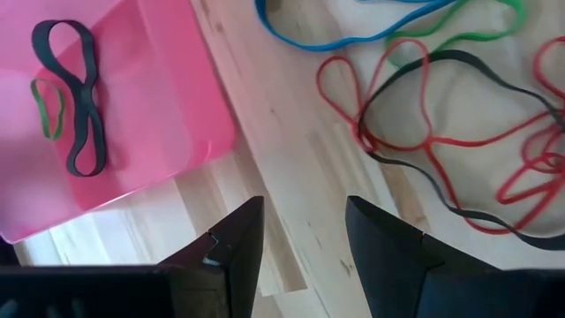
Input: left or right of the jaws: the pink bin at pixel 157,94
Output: left
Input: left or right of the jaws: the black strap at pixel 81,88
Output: left
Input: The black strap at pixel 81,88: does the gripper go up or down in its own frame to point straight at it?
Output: up
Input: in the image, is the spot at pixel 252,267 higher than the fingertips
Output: no
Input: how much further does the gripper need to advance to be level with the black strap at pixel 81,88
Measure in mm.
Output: 195
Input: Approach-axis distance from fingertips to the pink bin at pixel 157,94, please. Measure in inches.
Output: 6.6
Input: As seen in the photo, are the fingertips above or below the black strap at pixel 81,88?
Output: below
